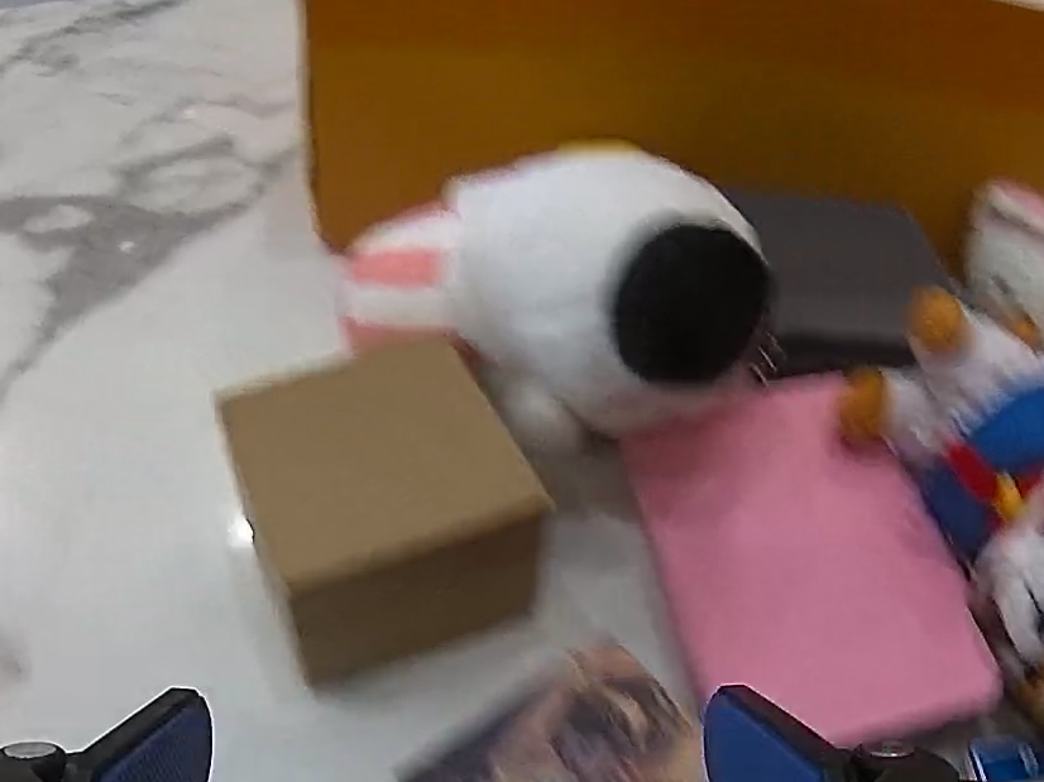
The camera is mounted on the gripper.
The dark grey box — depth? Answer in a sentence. The camera is separated from the dark grey box by 268 mm.
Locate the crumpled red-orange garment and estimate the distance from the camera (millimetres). I can't find the crumpled red-orange garment in this picture.
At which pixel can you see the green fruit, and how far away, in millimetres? This photo doesn't show any green fruit.
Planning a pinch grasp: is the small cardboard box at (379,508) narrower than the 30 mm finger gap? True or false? False.
